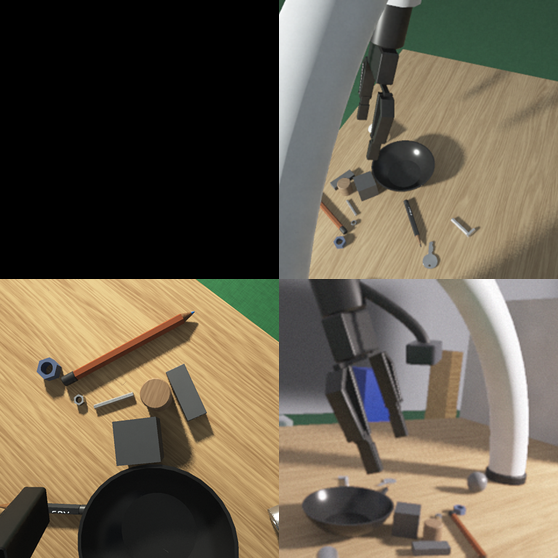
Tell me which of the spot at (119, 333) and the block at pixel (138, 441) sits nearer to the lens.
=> block at pixel (138, 441)
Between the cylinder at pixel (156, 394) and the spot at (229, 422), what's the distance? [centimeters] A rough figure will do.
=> 7
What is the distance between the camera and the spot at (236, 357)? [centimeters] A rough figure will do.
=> 24
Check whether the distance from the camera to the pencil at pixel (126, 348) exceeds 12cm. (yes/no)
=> yes
